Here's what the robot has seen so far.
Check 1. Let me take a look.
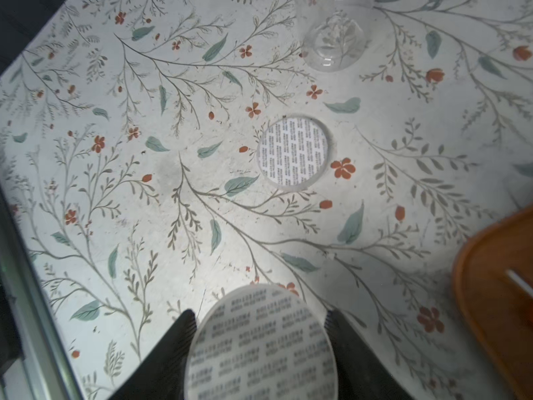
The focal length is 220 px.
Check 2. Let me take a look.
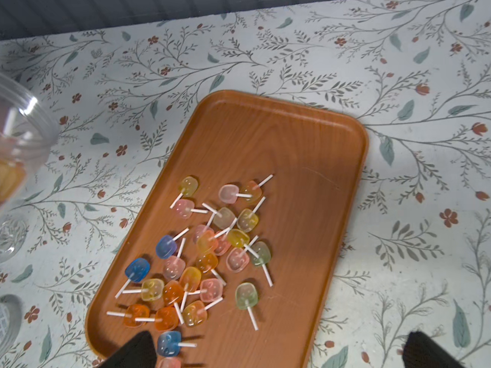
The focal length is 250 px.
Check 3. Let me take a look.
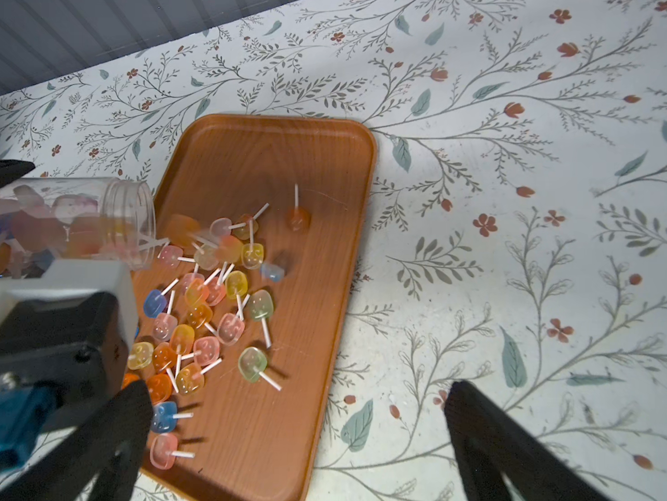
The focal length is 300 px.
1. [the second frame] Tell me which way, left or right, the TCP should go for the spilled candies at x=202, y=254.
Going by the photo, left.
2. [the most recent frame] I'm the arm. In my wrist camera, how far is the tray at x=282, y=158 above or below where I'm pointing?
Target offset 0.8 cm up.
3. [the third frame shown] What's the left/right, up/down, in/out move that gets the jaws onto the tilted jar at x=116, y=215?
Move the gripper 10.2 cm left, 2.0 cm up and 8.6 cm forward.
